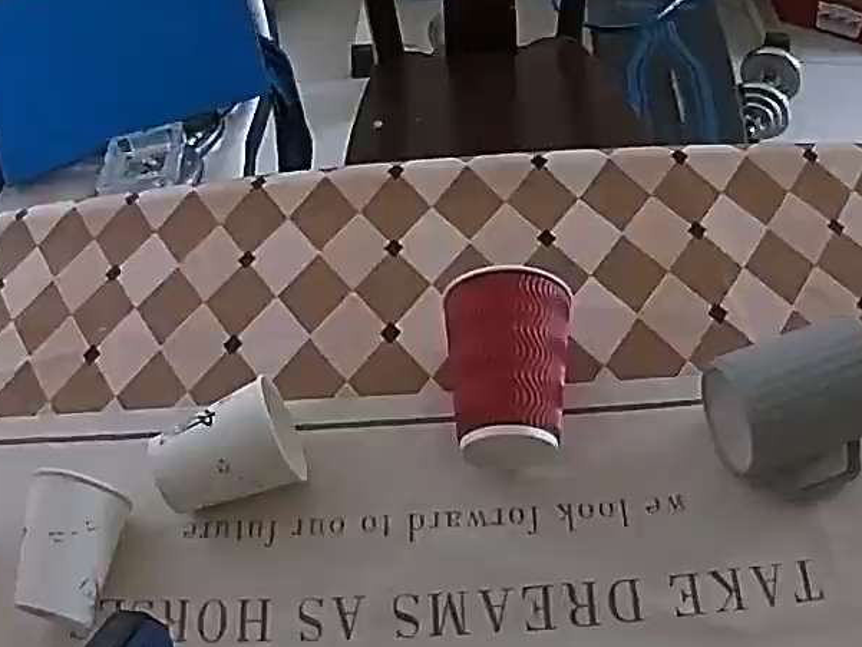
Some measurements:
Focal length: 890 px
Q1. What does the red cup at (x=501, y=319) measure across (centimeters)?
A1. 8 cm

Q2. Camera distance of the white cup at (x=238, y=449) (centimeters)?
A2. 53 cm

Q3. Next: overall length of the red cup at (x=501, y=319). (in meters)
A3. 0.13 m

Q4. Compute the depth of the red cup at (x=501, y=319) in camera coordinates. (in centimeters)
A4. 56 cm

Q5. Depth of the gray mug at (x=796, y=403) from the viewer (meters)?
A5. 0.53 m

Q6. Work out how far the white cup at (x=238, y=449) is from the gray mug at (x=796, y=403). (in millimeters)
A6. 348 mm

